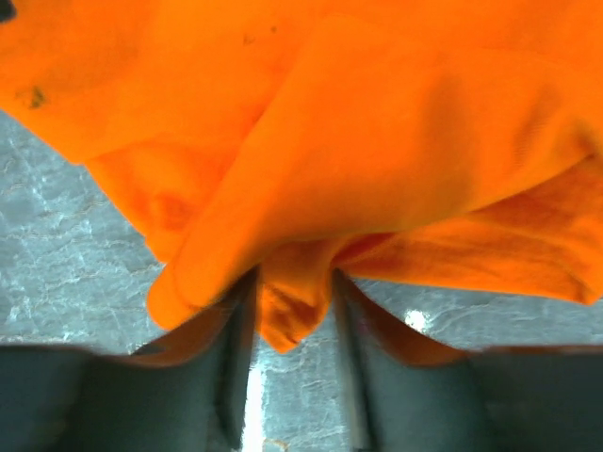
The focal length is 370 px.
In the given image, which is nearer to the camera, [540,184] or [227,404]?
[227,404]

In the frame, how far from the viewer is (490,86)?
116mm

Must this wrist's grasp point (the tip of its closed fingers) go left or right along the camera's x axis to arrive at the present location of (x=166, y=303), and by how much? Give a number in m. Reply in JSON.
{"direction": "left", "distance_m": 0.054}

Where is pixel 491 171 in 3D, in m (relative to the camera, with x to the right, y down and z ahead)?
(0.062, -0.018, 0.118)

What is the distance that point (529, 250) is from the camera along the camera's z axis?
5.17 inches

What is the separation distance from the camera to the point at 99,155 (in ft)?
0.463

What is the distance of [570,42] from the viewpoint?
113mm

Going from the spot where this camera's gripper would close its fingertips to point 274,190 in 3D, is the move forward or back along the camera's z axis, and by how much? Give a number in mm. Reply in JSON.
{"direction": "back", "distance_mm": 21}

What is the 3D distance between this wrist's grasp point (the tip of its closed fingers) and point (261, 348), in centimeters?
4.3

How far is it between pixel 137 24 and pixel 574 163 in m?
0.158

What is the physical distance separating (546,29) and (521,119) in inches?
1.11

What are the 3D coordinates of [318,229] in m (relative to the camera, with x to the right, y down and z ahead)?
(0.007, 0.001, 0.130)

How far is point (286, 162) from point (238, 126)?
0.025 metres

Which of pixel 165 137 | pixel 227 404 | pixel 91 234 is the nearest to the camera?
pixel 227 404

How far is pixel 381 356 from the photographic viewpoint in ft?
0.219

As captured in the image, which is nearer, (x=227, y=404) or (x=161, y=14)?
(x=227, y=404)

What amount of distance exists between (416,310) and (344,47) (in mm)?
103

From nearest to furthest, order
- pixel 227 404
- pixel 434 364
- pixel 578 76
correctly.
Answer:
1. pixel 434 364
2. pixel 227 404
3. pixel 578 76

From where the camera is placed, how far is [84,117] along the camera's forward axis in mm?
134

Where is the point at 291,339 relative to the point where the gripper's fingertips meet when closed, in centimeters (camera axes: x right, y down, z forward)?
(-0.2, 2.7, 0.6)

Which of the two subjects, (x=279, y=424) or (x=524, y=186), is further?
(x=279, y=424)

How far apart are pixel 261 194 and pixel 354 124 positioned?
3.9 centimetres

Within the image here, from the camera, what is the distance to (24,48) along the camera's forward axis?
13.1 cm

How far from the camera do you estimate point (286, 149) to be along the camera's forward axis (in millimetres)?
127

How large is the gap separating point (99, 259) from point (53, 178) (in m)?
0.042

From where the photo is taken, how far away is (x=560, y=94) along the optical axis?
0.113 m

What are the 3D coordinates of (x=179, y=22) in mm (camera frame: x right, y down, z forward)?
(-43, -74, 132)
